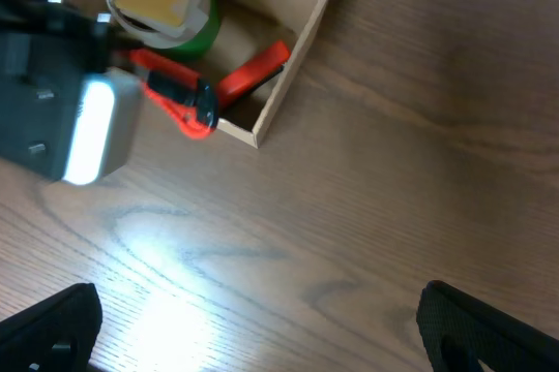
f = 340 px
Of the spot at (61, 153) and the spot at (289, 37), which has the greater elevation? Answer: the spot at (61, 153)
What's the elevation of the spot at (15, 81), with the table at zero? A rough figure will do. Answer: 25 cm
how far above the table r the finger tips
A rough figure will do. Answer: 27 cm
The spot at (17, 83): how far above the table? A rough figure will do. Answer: 25 cm
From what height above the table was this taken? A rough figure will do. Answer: 36 cm
